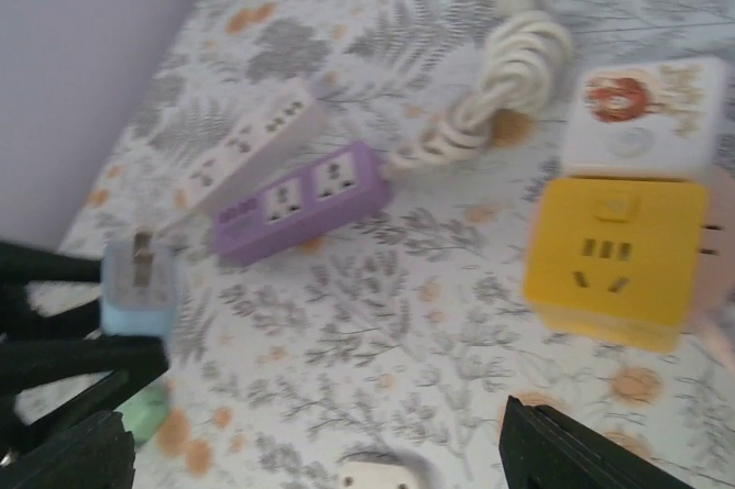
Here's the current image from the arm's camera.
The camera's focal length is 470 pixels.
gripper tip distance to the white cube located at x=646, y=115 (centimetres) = 20.2
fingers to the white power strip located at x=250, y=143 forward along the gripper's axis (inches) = 14.7
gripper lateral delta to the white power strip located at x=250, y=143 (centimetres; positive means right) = -7.4
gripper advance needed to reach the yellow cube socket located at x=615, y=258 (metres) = 0.104
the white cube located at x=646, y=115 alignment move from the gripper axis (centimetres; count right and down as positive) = 13.6, -4.4
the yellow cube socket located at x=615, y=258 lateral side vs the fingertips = right
